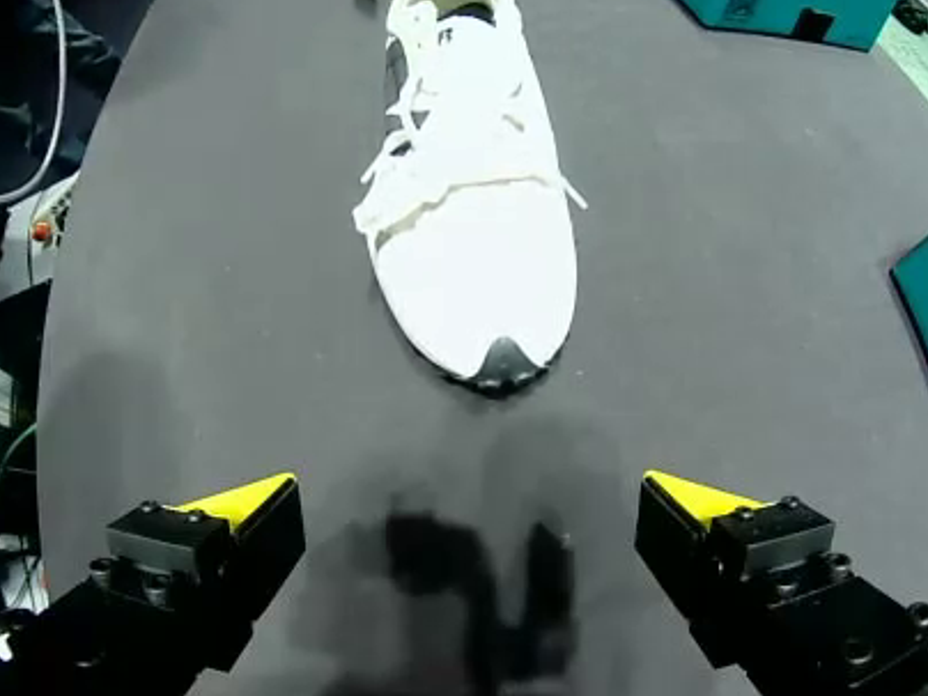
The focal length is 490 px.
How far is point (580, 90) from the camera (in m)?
0.34
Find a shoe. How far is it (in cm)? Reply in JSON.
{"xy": [462, 217], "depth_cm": 21.1}
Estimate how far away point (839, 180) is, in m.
0.31
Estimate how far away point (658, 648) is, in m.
0.18
